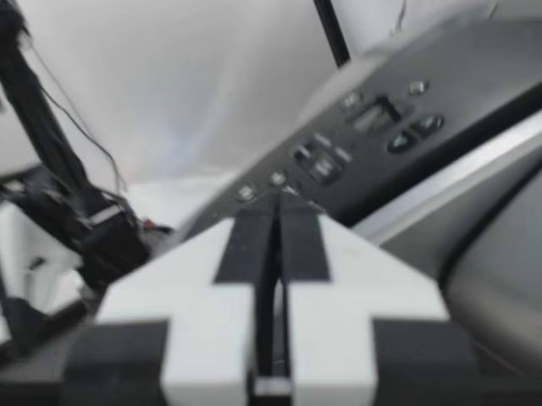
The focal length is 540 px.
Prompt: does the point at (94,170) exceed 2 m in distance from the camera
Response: No.

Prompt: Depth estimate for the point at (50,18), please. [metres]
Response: About 0.744 m from the camera.

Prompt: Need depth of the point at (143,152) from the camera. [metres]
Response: The depth is 0.910 m.

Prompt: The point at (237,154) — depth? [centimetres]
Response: Estimated at 91.5 cm.

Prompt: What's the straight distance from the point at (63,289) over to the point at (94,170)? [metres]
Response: Just about 0.211 m.

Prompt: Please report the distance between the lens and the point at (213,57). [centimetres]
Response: Depth: 79.6 cm.

